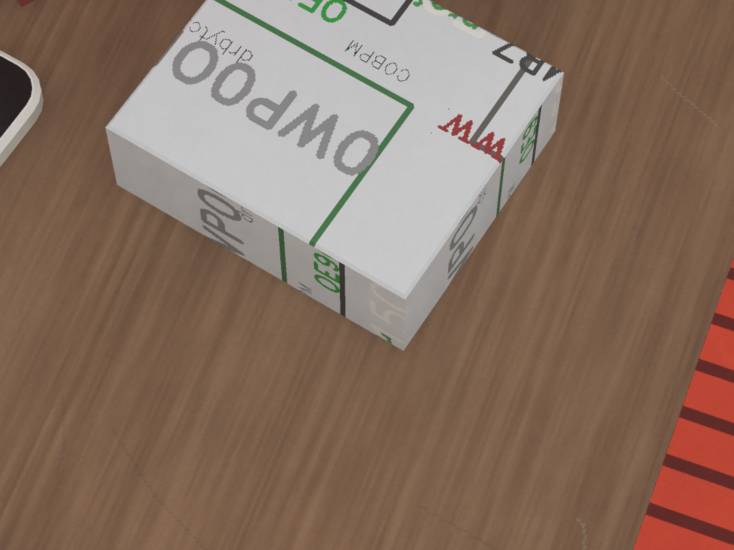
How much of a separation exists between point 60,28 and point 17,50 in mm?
13

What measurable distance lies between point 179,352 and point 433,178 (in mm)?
77

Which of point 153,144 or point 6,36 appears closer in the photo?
point 153,144

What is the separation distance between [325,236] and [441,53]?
58 mm

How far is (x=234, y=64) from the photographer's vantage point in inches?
22.50

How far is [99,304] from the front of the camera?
57.7 cm

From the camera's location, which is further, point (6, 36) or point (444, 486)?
point (6, 36)

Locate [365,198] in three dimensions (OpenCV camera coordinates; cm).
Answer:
(0.0, -1.8, 55.5)

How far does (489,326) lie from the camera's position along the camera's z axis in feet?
1.886

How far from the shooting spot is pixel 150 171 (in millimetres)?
571

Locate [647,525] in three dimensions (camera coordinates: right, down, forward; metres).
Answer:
(0.157, 0.140, 1.292)

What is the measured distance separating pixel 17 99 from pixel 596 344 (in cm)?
16.1

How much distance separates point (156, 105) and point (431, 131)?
68 millimetres

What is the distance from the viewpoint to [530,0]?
24.28 inches

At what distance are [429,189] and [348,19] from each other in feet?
0.170

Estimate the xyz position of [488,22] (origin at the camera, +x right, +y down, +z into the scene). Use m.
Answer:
(0.032, -0.067, 0.614)

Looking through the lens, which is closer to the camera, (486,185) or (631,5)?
(486,185)

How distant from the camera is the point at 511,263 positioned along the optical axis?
58.2 centimetres

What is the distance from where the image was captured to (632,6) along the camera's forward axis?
2.021 feet

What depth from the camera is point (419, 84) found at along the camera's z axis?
0.569m

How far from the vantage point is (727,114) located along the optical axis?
601 mm
